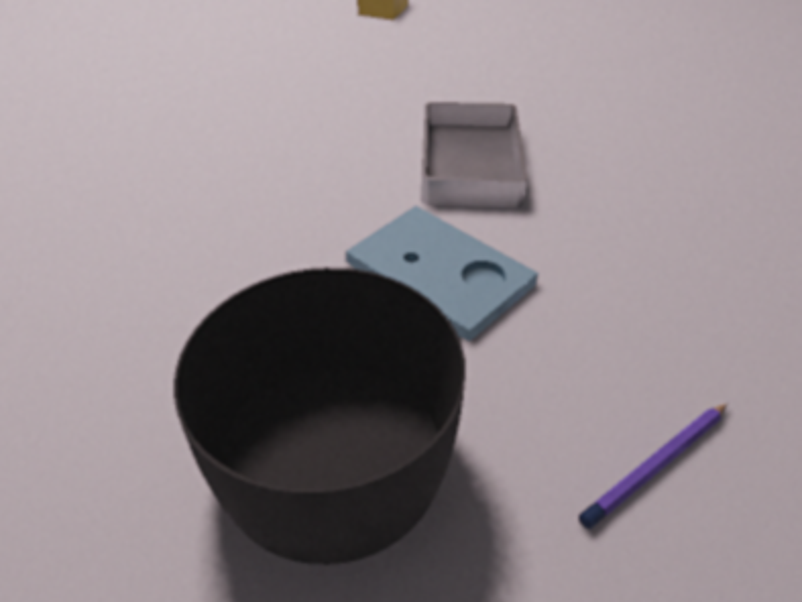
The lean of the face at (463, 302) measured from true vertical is 90°.
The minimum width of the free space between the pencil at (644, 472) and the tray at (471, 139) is 17.9 cm.
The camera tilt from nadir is 46°.
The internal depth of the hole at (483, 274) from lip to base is 0.7 cm.
